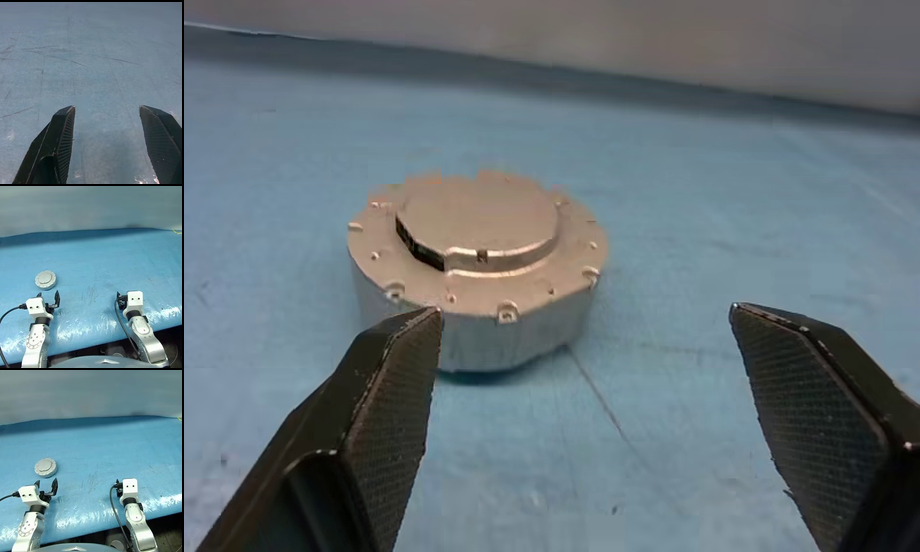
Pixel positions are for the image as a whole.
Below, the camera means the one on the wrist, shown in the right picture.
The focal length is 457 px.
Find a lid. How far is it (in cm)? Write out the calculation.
Pixel: (478, 221)
Edge pixels: (356, 279), (603, 264)
Size in pixels = sqrt((603 - 356)^2 + (279 - 264)^2) = 247 px
Physical size: about 9.8 cm
Depth = focal length * physical size / size in pixels = 457 * 9.8 / 247 = 18.1 cm
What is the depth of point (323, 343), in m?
0.191
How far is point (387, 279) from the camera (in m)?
0.163
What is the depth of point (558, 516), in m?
0.156
